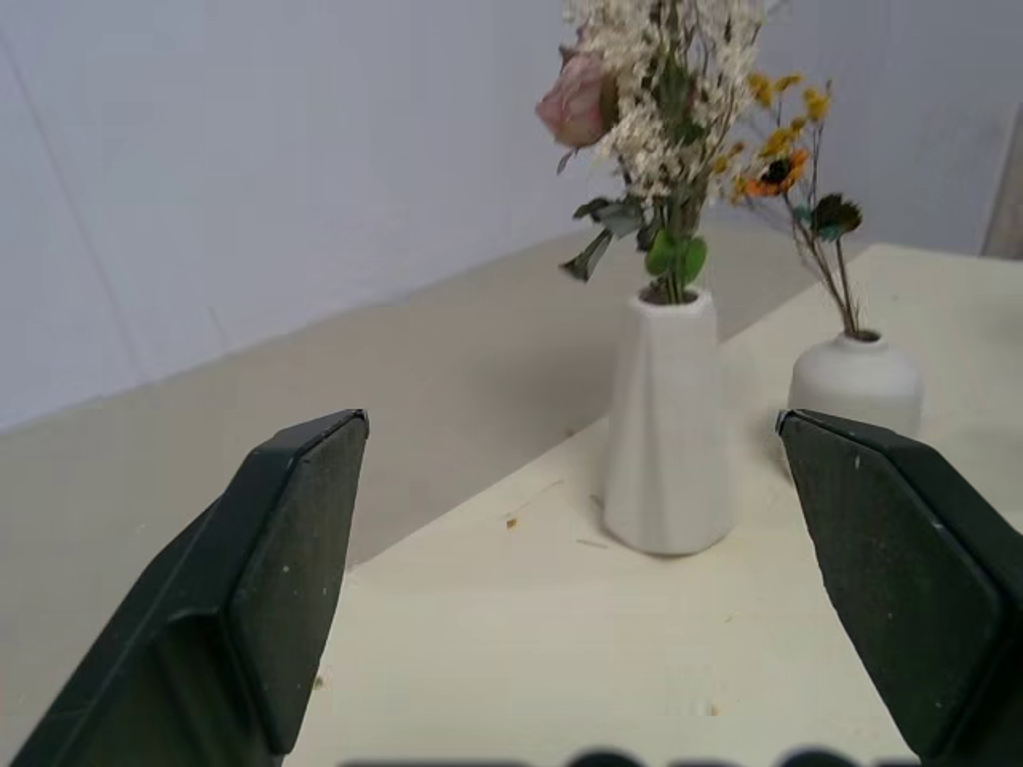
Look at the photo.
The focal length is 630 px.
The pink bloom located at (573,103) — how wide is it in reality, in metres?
Something like 0.036 metres.
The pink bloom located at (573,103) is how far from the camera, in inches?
Looks like 11.9 inches.
